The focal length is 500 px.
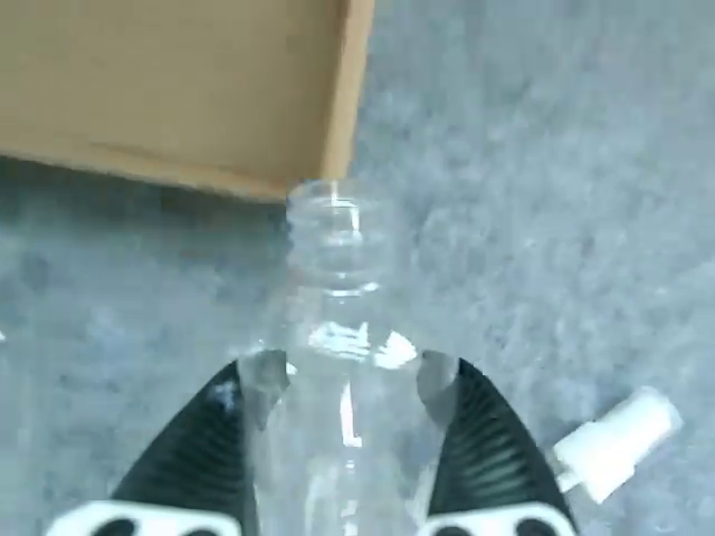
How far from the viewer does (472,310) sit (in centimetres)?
17.6

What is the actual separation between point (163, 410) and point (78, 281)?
0.051 m

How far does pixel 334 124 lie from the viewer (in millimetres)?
120

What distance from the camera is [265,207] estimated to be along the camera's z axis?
16.5cm

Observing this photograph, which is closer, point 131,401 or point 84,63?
point 84,63

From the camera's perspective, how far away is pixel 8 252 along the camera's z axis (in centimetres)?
16.1

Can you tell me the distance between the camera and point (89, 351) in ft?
0.554

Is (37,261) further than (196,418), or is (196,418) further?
(37,261)

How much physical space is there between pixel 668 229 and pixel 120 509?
0.590 feet

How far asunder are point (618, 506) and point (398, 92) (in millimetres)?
175

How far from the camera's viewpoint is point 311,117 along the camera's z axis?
159 mm

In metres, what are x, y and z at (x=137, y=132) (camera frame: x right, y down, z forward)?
(-0.072, -0.042, 0.156)

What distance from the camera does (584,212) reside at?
17.2 cm

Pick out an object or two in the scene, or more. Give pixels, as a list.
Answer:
- uncapped bottle (330, 280)
- cardboard box (169, 166)

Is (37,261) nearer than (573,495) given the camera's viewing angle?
Yes

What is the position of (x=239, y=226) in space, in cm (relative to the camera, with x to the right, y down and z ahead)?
(-4.3, -1.4, 16.5)

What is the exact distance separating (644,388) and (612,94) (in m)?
0.105

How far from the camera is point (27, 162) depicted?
15.7 centimetres
